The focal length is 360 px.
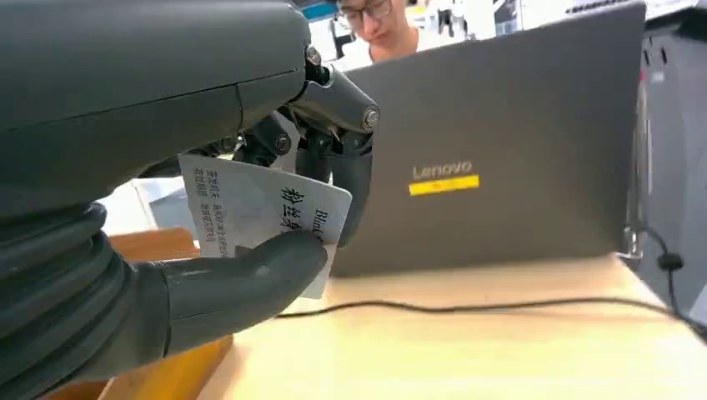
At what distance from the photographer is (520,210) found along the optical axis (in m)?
0.39

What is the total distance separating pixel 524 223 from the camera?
0.40m

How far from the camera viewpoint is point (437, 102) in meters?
0.34

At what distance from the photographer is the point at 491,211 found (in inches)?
15.54

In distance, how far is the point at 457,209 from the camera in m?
0.40

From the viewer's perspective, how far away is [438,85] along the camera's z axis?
33.6 centimetres

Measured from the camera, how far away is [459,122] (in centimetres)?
35.1
